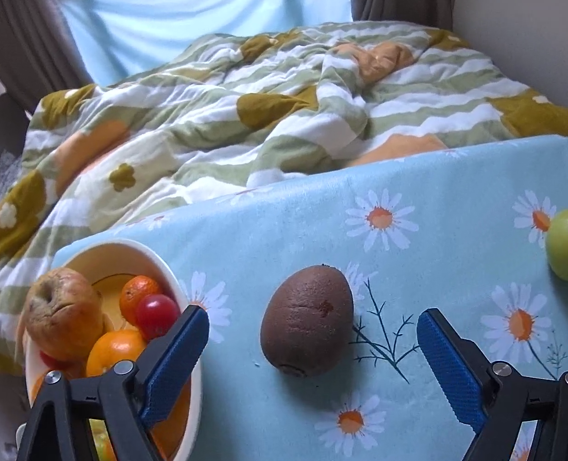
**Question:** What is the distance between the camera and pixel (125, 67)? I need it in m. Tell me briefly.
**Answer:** The camera is separated from pixel (125, 67) by 1.075 meters.

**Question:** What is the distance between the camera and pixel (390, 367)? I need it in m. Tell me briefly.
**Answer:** The camera is separated from pixel (390, 367) by 0.142 meters.

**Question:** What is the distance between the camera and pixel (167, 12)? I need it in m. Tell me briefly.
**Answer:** The camera is separated from pixel (167, 12) by 0.911 meters.

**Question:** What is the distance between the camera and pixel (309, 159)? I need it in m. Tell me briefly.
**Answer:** The camera is separated from pixel (309, 159) by 0.413 meters.

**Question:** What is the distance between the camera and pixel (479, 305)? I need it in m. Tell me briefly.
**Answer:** The camera is separated from pixel (479, 305) by 0.146 meters.

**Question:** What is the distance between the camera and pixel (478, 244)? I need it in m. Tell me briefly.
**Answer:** The camera is separated from pixel (478, 244) by 0.168 meters.

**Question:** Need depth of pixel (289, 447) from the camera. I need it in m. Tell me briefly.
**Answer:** In this image, the depth of pixel (289, 447) is roughly 0.129 meters.

